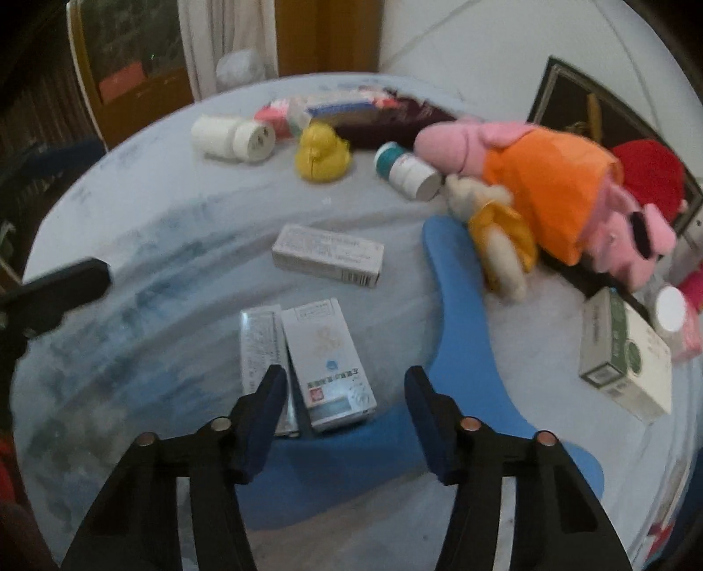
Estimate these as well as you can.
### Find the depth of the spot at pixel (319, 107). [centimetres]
21.1

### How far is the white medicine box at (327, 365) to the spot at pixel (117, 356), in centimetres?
15.8

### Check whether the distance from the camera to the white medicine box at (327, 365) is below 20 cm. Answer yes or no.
Yes.

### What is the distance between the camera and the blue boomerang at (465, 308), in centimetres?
15.5

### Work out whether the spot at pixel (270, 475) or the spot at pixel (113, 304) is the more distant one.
spot at pixel (113, 304)

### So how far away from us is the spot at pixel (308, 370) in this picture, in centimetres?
11.8

